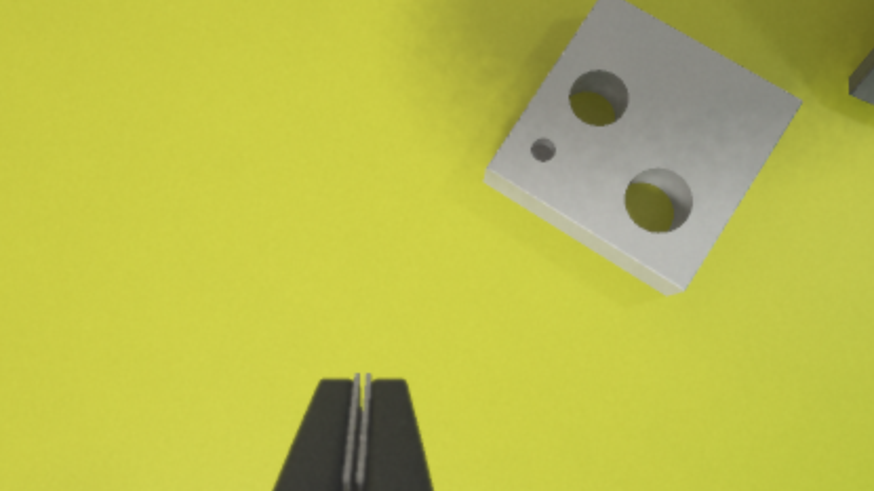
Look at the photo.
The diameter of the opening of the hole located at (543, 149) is 0.3 inches.
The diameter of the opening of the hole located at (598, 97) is 0.7 inches.
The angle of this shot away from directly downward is 9°.
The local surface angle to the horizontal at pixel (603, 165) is 0°.
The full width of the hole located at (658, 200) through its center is 0.7 inches.
